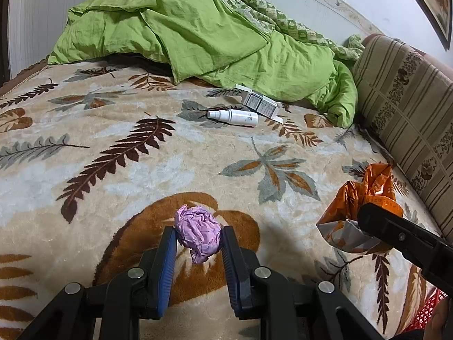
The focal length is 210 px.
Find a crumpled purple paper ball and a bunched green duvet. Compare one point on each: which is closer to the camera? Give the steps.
Crumpled purple paper ball: at (198, 239), depth ≈ 11.0 cm
Bunched green duvet: at (200, 33), depth ≈ 46.0 cm
Compare the depths: 11.0 < 46.0
Answer: crumpled purple paper ball
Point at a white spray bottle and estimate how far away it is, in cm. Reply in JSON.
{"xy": [232, 116], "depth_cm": 38.4}
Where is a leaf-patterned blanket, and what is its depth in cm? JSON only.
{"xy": [28, 189], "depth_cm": 17.6}
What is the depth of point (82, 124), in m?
0.286
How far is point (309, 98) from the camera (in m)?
0.655
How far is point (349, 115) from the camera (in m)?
0.551
